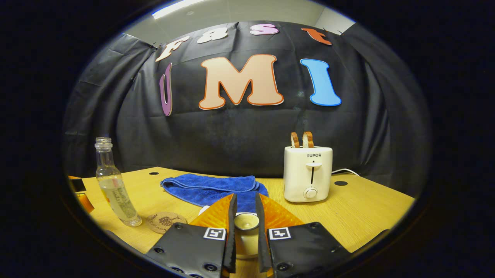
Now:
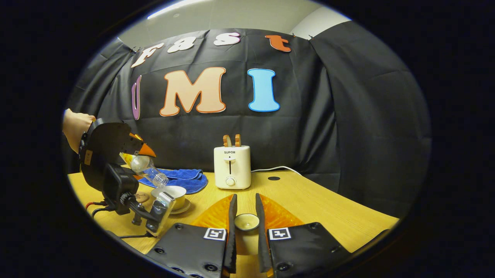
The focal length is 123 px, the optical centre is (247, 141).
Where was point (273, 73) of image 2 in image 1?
[326, 64]
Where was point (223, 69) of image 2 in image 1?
[273, 57]
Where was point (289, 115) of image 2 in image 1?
[351, 111]
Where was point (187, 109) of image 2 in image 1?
[235, 101]
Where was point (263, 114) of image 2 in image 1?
[326, 108]
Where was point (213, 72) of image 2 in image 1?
[262, 59]
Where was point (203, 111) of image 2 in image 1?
[256, 103]
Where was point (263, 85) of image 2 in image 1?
[320, 76]
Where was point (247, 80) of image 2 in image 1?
[303, 70]
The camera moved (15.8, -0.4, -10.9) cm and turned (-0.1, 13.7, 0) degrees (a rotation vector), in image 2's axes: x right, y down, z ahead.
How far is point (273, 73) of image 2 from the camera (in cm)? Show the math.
In image 1: (326, 64)
Lens distortion: too large to triangulate
Depth by eye ≈ 65.4 cm
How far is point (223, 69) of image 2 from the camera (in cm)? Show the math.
In image 1: (273, 57)
Lens distortion: too large to triangulate
Depth by eye ≈ 61.9 cm
